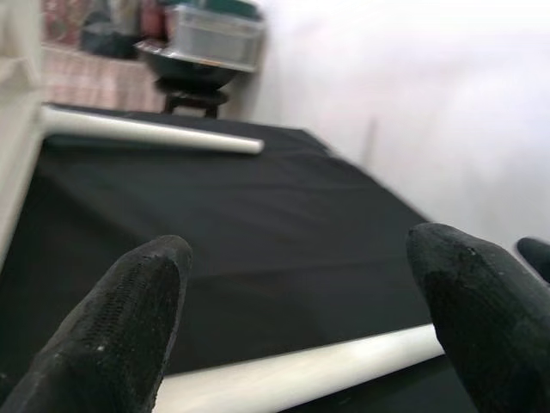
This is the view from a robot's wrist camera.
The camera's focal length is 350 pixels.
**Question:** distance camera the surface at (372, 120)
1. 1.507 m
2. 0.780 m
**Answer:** 2

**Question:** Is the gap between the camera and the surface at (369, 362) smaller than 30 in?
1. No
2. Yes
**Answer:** 2

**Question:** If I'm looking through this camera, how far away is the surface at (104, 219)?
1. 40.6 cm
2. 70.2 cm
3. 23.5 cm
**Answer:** 1

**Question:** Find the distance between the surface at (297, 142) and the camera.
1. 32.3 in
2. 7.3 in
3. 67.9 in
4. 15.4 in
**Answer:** 1

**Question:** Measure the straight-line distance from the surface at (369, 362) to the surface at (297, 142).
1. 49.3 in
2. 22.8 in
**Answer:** 2

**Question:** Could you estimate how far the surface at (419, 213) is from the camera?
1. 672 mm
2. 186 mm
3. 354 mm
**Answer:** 1

